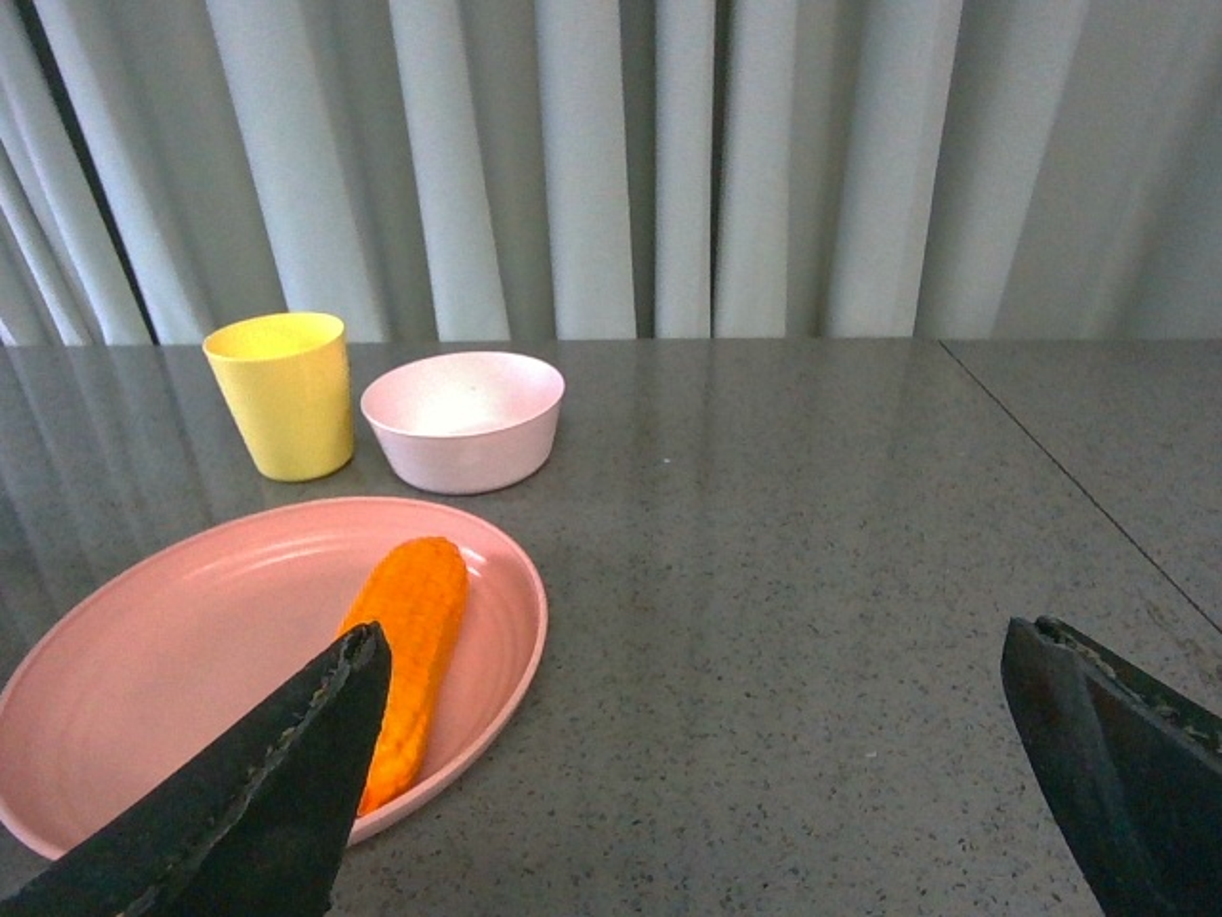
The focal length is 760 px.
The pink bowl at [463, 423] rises 4.7 cm from the tabletop.
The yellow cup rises 8.4 cm from the tabletop.
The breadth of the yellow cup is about 6.6 cm.
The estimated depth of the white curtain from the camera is 59.8 cm.
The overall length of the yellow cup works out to 10.3 cm.
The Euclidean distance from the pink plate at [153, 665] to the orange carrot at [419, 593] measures 11.9 cm.
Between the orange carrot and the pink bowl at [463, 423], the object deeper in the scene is the pink bowl.
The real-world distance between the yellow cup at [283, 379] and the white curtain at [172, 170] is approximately 31.5 cm.
